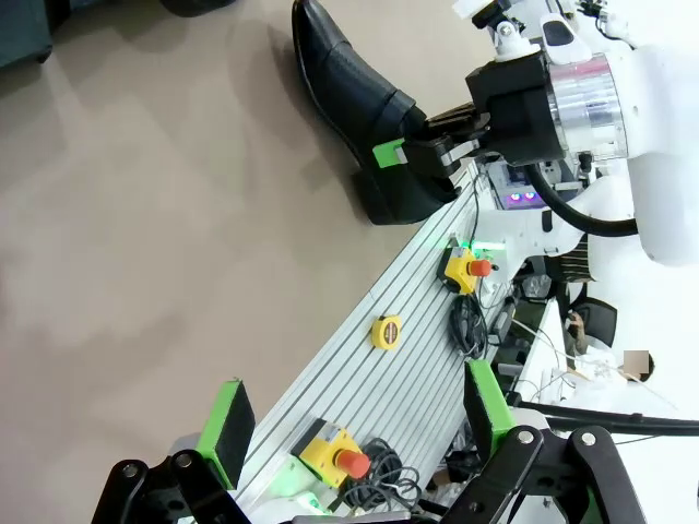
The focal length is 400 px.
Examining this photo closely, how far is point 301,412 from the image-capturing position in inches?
22.71

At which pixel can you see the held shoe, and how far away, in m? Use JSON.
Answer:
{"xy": [362, 87], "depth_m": 0.360}

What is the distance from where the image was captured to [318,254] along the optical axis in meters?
0.417

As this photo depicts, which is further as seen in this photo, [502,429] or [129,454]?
[129,454]

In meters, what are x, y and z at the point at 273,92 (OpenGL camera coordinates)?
(-0.078, 0.178, -0.368)

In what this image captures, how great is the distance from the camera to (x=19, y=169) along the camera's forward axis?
7.97 inches

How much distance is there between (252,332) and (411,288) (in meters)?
0.474

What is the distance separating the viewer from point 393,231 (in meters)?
0.514

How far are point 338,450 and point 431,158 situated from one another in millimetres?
442

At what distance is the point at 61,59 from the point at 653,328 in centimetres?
356.0

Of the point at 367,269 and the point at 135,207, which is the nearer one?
the point at 135,207

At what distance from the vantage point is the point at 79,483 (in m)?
0.225

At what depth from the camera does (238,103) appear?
0.339m

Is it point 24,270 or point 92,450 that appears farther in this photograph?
point 92,450

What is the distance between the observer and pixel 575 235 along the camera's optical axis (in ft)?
2.566

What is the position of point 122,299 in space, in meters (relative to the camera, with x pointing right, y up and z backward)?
(-0.174, -0.024, -0.268)

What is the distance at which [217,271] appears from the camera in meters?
0.330

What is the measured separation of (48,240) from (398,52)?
0.510 m
